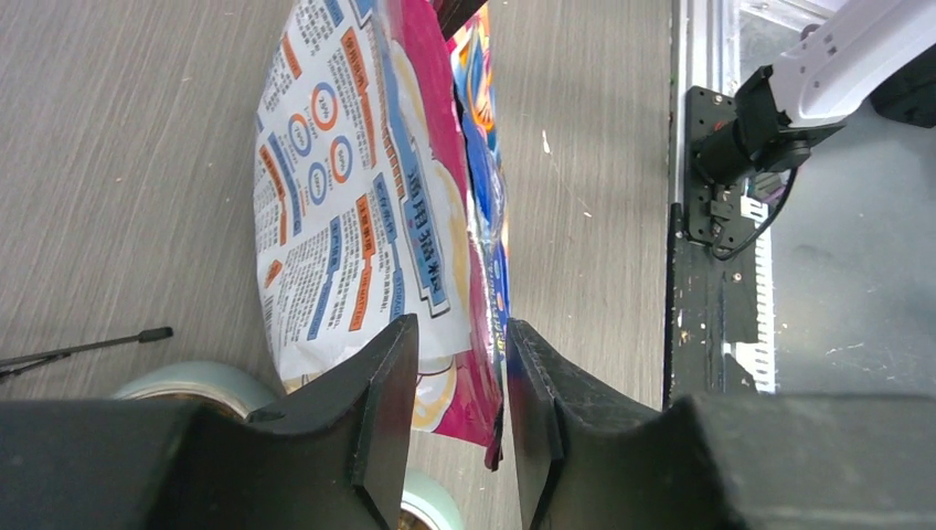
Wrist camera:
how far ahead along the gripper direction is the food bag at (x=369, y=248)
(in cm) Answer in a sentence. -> The gripper's remaining advance to be level with the food bag at (x=369, y=248) is 7.3 centimetres.
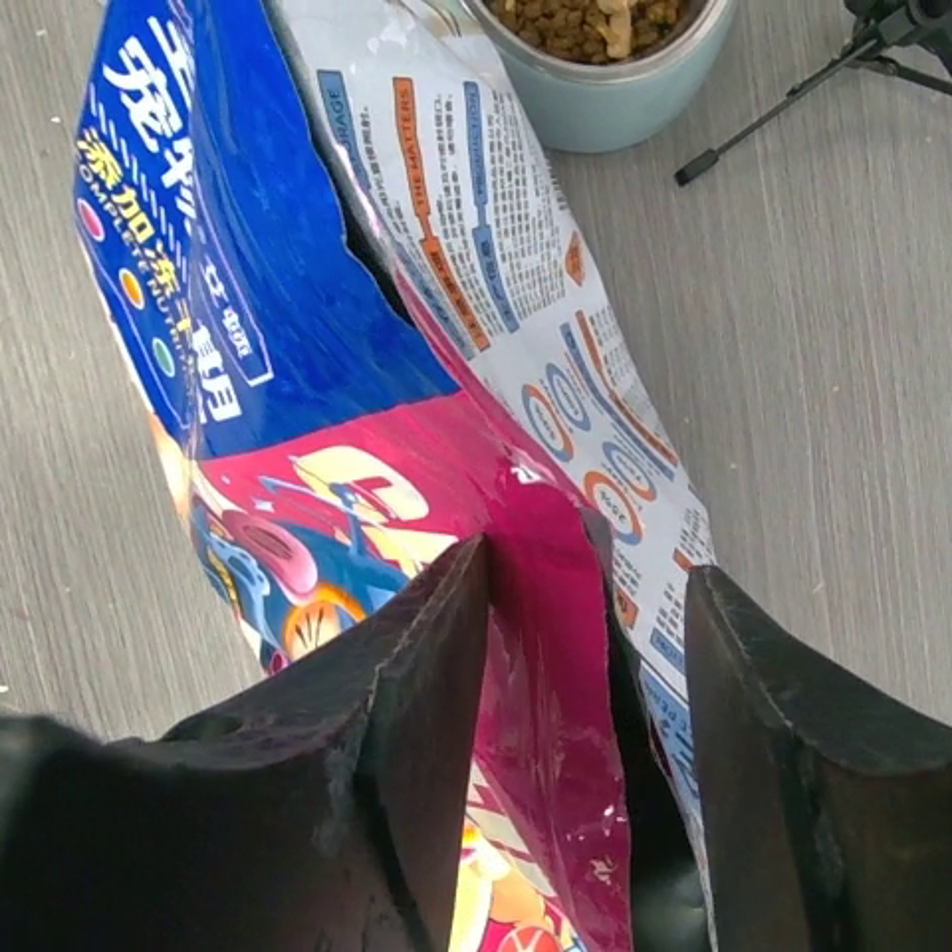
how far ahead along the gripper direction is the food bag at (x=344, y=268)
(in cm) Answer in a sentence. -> The gripper's remaining advance to be level with the food bag is 4.6 centimetres.
